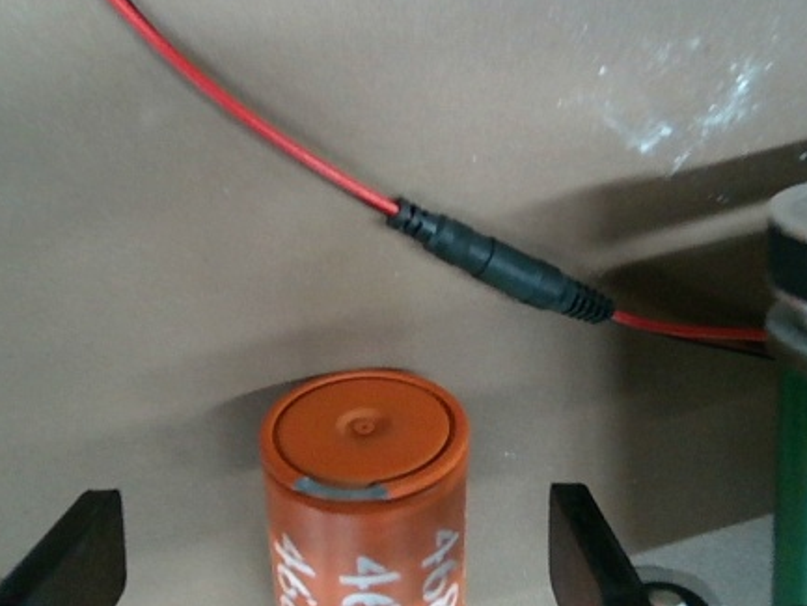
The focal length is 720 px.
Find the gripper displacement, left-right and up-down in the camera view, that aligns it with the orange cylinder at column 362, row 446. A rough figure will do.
Right by 1 cm, up by 2 cm.

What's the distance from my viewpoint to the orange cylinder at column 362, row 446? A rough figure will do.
15 cm.

